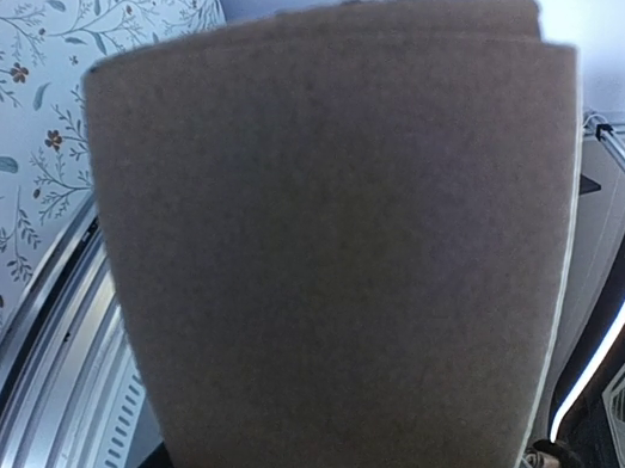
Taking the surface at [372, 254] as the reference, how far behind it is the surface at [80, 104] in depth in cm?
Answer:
approx. 26.6cm
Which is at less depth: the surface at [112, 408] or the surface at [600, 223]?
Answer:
the surface at [112, 408]
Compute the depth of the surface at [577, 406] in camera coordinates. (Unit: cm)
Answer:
approx. 281.8cm
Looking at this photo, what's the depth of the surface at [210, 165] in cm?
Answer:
approx. 4.8cm
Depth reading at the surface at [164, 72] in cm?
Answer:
approx. 4.6cm
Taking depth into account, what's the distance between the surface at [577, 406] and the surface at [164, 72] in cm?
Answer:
approx. 392.6cm
